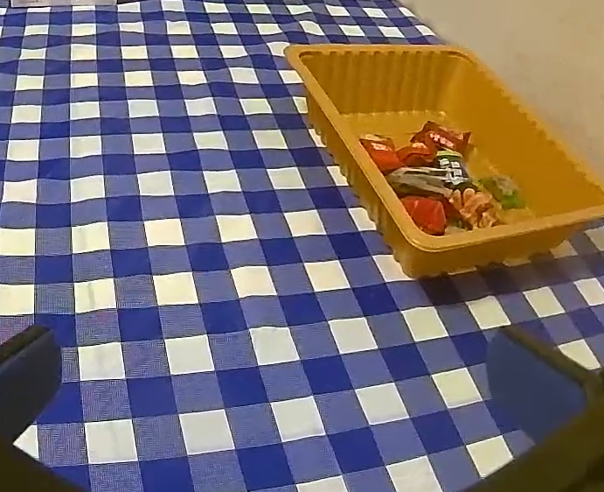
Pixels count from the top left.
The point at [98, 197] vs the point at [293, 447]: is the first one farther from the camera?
yes
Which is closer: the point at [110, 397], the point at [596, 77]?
the point at [110, 397]
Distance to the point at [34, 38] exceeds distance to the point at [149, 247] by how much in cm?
~18.7 cm
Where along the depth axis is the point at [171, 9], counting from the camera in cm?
~75.0 cm
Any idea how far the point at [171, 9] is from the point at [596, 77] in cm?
~49.8 cm
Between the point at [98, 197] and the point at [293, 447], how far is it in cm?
~25.1 cm
